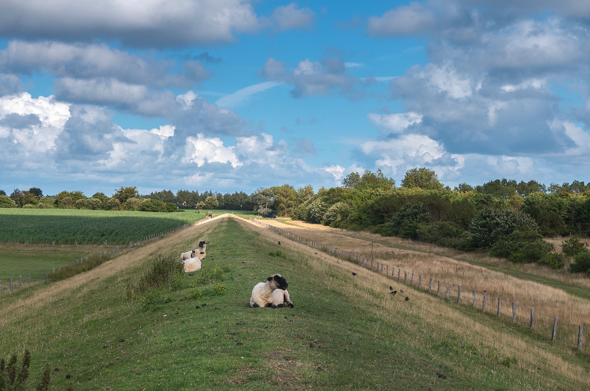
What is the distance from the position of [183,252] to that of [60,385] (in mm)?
25184

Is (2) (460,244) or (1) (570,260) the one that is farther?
(2) (460,244)

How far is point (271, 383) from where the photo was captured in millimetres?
8367

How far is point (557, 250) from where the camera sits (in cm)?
4959

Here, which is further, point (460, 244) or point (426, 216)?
point (426, 216)

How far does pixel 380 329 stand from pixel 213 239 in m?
26.3

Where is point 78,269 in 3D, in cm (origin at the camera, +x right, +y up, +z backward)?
(-1891, -645, -3869)

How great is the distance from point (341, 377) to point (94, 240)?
63.3 m

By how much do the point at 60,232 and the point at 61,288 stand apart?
42899 mm

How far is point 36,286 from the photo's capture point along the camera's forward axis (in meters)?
33.0

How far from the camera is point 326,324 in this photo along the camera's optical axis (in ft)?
46.9

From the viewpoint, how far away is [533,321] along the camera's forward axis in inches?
953

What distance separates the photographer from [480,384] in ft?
39.3

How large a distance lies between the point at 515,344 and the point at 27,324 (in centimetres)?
2187

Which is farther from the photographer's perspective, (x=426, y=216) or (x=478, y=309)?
(x=426, y=216)

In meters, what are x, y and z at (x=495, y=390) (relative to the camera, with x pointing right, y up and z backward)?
(5.34, -5.19, -11.77)

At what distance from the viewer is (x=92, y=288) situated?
2650 centimetres

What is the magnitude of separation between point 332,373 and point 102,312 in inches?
527

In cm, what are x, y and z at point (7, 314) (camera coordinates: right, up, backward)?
(-1493, -616, -2300)

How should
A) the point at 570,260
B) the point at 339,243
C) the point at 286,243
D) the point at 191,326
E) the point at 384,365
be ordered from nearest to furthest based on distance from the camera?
the point at 384,365, the point at 191,326, the point at 570,260, the point at 286,243, the point at 339,243

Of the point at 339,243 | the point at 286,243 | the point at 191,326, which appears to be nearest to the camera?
the point at 191,326

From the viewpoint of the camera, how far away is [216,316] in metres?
14.1

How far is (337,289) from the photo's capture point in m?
24.4
